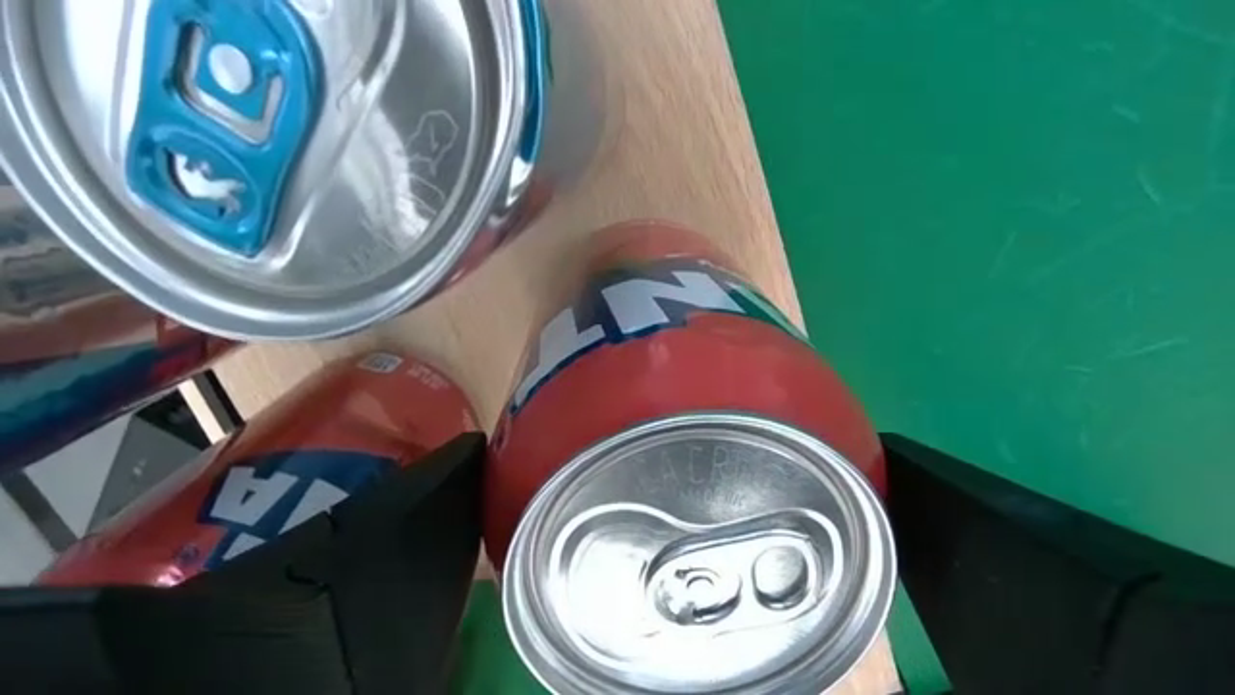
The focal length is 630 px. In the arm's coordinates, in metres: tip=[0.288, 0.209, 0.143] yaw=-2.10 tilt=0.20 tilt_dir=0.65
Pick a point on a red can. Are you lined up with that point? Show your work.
Red can: pixel (697, 551)
Going straight down, the gripper lands at: (681, 462)
Offset right in the picture ≈ 0.004 m
Offset up in the picture ≈ -0.001 m
Picture right, in the arm's axes = (cos(yaw), sin(yaw)) = (cos(-2.10), sin(-2.10)) = (-0.505, -0.863)
Picture up, in the arm's axes = (-sin(yaw), cos(yaw)) = (0.863, -0.505)
Move = offset right * picture right + offset up * picture up = 0.004 * (-0.505, -0.863) + (-0.001) * (0.863, -0.505) = (-0.003, -0.003) m
Goal = tip + move = (0.288, 0.209) + (-0.003, -0.003) = (0.285, 0.206) m
Distance to move = sqrt((-0.003)^2 + (-0.003)^2) = 0.004 m
Lined up (within 0.02 m)? 0.004 < 0.02, so yes
